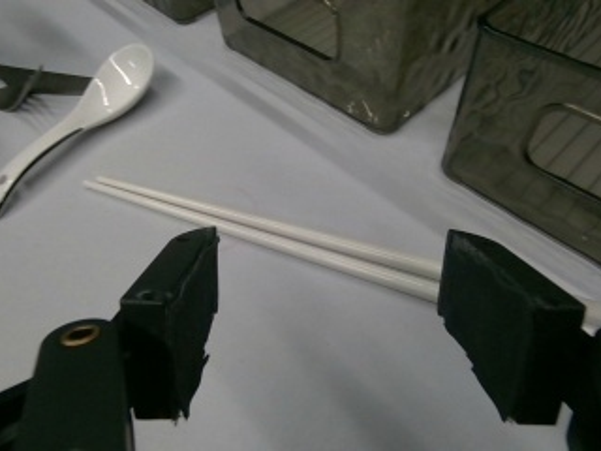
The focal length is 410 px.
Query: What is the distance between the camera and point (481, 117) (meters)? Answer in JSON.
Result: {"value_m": 0.168}
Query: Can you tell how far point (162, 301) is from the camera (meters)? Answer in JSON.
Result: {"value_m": 0.067}
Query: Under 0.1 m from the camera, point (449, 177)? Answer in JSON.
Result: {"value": false}
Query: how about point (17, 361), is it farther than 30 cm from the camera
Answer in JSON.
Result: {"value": false}
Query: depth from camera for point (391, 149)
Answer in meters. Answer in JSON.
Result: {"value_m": 0.217}
